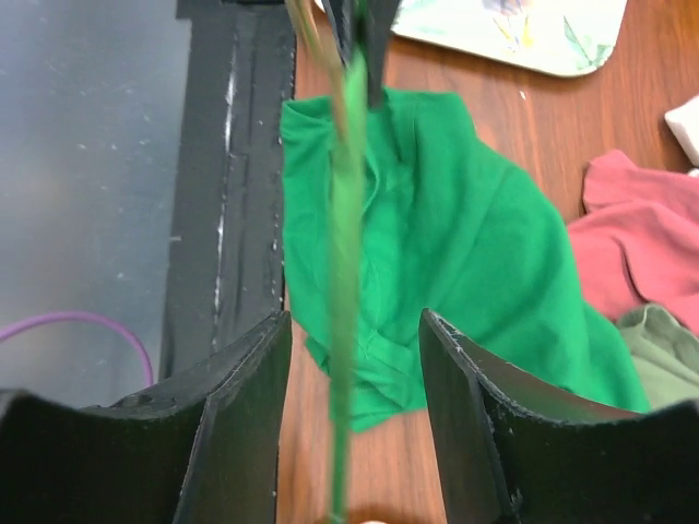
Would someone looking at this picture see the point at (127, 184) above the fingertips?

Yes.

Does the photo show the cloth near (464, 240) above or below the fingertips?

The cloth near (464, 240) appears above the fingertips in the photo.

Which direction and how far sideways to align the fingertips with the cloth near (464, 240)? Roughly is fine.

That's 4 inches to the right.

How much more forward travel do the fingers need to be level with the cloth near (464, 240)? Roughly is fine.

Around 6 inches to go.

